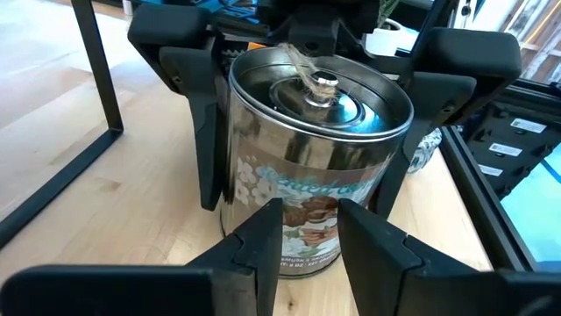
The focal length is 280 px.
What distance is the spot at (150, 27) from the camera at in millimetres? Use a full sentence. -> The estimated depth of the spot at (150, 27) from the camera is 134 millimeters.
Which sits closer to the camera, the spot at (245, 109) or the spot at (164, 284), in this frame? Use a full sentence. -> Between the spot at (164, 284) and the spot at (245, 109), the nearer to the camera turns out to be the spot at (164, 284).
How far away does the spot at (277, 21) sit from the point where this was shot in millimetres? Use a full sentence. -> The estimated depth of the spot at (277, 21) from the camera is 137 millimeters.
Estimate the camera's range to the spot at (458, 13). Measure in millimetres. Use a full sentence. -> The distance between the lens and the spot at (458, 13) is 335 millimeters.
